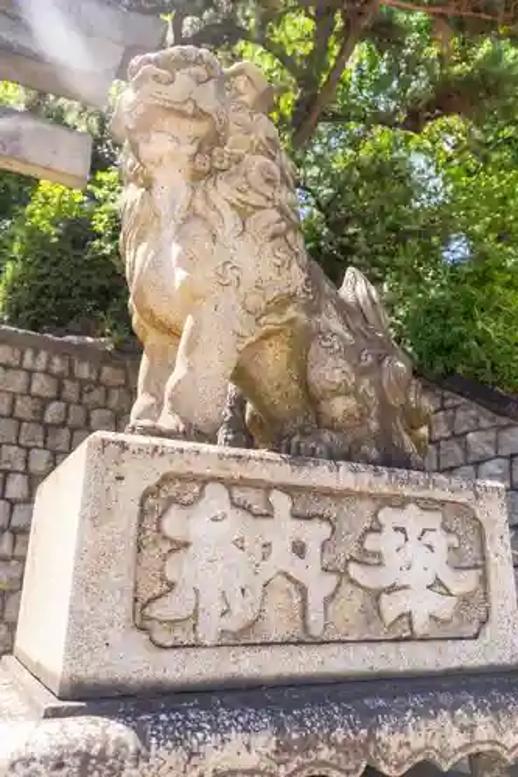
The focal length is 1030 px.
- What's the range from the camera to the stone komainu statue at pixel column 246, row 280? Answer in m. Leave out the unit.
= 2.37
- What's the range from the camera to the carved inscription panel at pixel column 304, row 567? Answer in m. Leave out the unit.
= 2.13
- What's the range from the camera to the spot at pixel column 402, row 496? Answer in m. Leave out the unit.
= 2.30
- What's the range from the camera to the spot at pixel column 170, row 94? Answer in m. Leave out the unit.
= 2.39
- What's the range from the camera to the spot at pixel column 249, row 218? Answer in m. Leave out the unit.
= 2.42
- What's the range from the camera to the spot at pixel column 297, row 300? Answer in m. Leave out the unit.
= 2.47
- Quick check: how far is the stone komainu statue at pixel column 246, row 280 from the carved inscription panel at pixel column 304, row 567? Answer in m. Leave out the unit.
= 0.68
- Any idea how far the spot at pixel column 249, row 218 is from the spot at pixel column 297, row 300? Answer in m. Leave out the unit.
= 0.23
